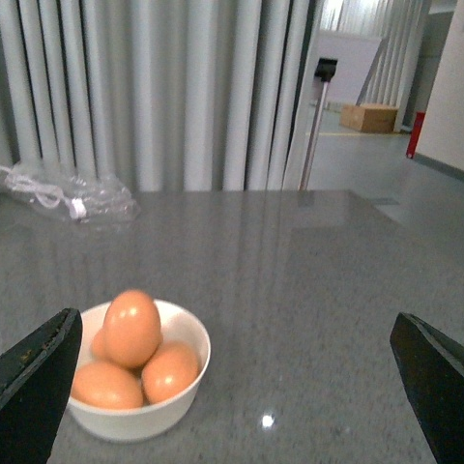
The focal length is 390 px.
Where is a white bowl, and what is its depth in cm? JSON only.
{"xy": [145, 422], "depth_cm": 25.1}
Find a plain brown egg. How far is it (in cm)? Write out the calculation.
Position in the image: (132, 324)
Edges: (129, 290), (134, 367)
Size in the image = sqrt((134 - 129)^2 + (367 - 290)^2) = 77 px
Actual size: about 5.7 cm
Depth = focal length * actual size / size in the image = 390 * 5.7 / 77 = 28.9 cm
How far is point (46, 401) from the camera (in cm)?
8.3
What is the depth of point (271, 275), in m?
0.478
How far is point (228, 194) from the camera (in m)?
0.739
